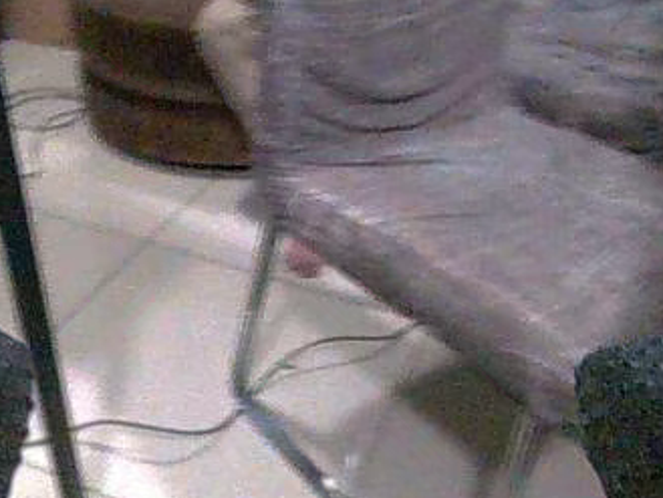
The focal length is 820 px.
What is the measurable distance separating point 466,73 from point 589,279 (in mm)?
352

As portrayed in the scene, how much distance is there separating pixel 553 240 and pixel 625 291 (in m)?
0.088

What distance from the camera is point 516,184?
881mm

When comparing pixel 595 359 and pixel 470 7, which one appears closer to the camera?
pixel 595 359

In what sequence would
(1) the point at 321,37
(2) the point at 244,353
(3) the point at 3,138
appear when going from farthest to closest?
(2) the point at 244,353, (1) the point at 321,37, (3) the point at 3,138

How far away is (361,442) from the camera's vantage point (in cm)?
110.0

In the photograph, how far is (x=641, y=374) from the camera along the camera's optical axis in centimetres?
9.3

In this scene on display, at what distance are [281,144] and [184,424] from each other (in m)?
0.432

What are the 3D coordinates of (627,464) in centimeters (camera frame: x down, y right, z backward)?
(2.4, 3.3, -9.5)

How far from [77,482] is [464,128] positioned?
0.604 metres

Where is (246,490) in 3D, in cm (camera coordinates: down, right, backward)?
(30.6, -10.7, -101.5)

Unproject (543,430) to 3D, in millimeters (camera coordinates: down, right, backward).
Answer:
(153, 177, -703)

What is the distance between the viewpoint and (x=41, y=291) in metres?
0.743

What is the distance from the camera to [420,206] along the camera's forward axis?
0.831 metres

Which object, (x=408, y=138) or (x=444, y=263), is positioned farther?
(x=408, y=138)

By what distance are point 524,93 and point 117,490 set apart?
28.98 inches

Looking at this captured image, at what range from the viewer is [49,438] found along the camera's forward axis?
0.838 m

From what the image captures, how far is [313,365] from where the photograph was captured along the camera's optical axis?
121.6 cm

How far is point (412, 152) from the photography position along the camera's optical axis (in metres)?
0.928

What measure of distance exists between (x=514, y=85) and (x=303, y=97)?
37.8 centimetres

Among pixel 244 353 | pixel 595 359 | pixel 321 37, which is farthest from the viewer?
pixel 244 353

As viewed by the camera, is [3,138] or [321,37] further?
[321,37]

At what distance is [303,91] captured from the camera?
0.866 meters
